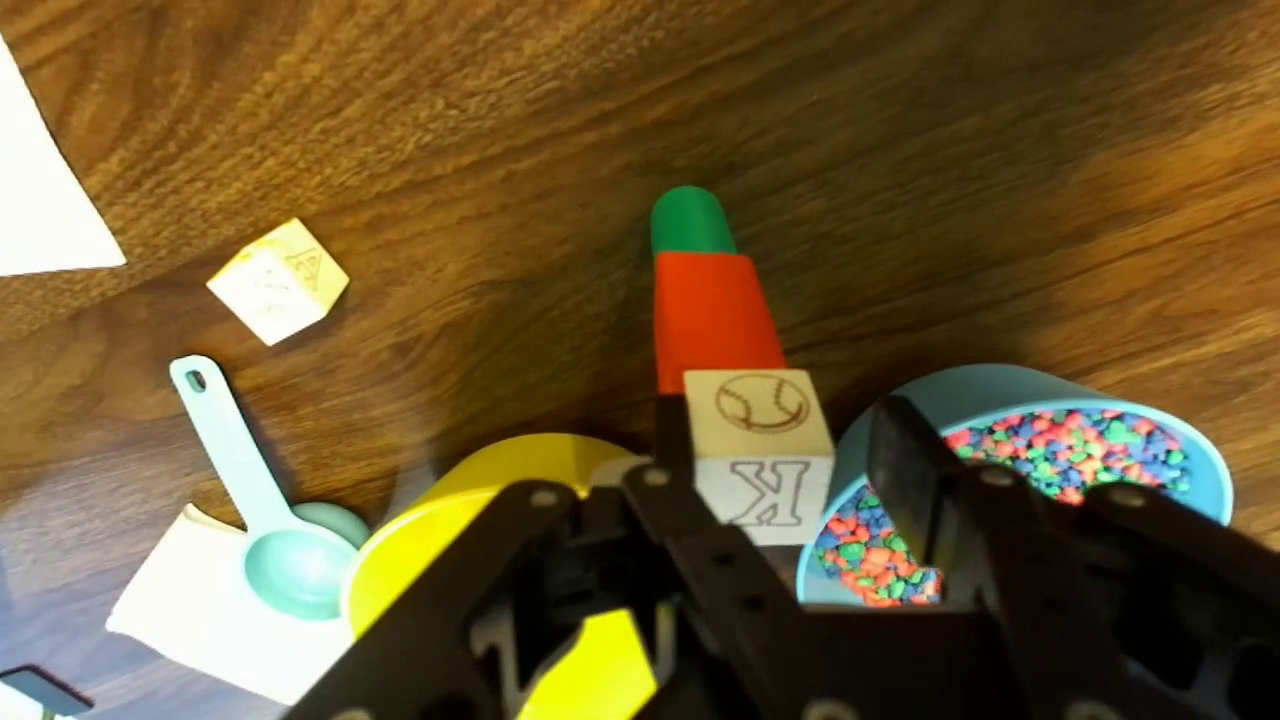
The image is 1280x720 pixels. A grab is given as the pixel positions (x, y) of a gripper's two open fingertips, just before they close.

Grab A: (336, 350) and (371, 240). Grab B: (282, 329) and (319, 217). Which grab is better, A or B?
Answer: B

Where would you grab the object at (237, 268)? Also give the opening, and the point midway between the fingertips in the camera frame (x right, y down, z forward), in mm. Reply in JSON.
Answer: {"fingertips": [[232, 198], [334, 336]], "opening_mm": 64, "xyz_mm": [-138, -35, 283]}

